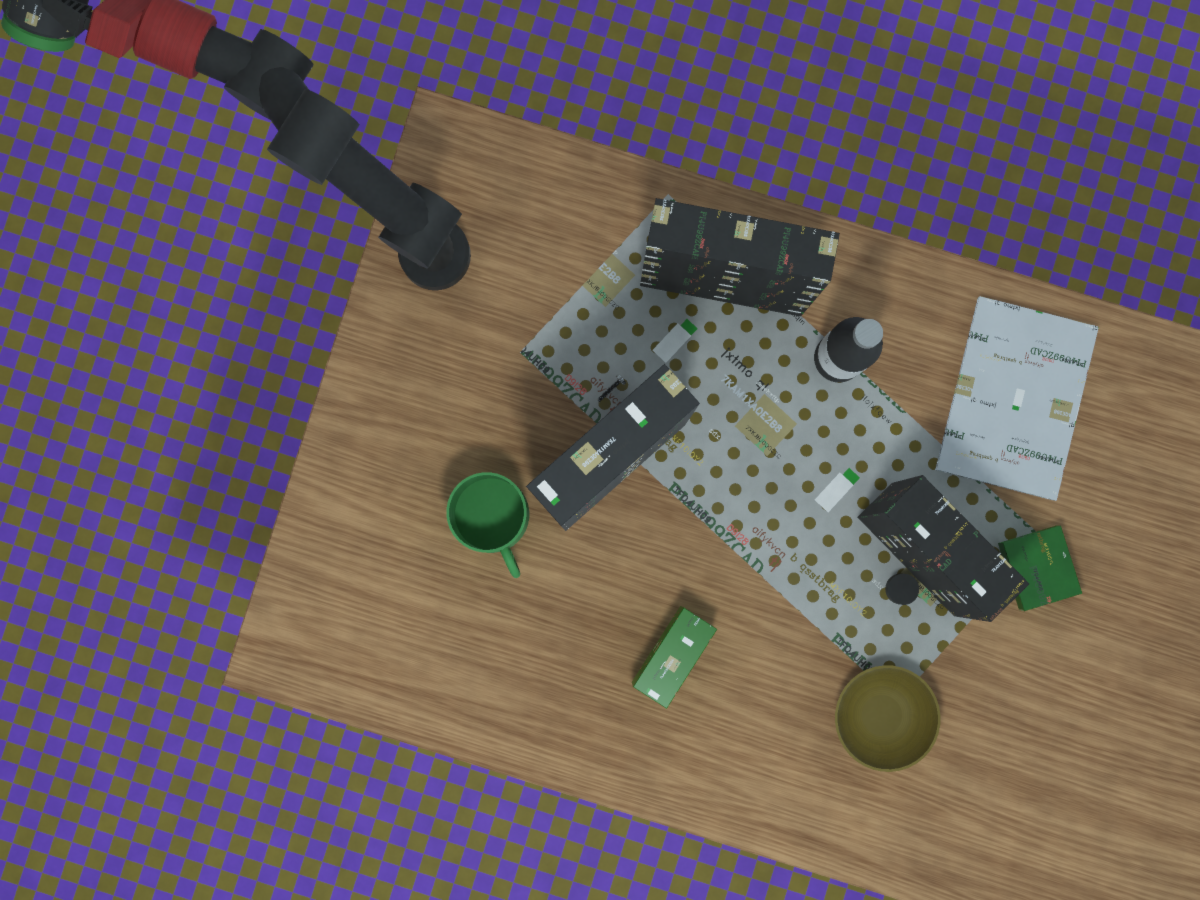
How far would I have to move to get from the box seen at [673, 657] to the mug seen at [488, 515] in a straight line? 0.28 m.
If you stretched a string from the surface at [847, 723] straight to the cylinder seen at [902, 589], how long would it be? 0.17 m.
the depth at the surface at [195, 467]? 2.94 m.
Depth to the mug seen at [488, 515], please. 2.08 m.
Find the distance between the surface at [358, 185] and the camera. 1.79 m.
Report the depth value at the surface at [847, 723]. 2.06 m.
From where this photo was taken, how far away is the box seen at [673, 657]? 2.00 m.
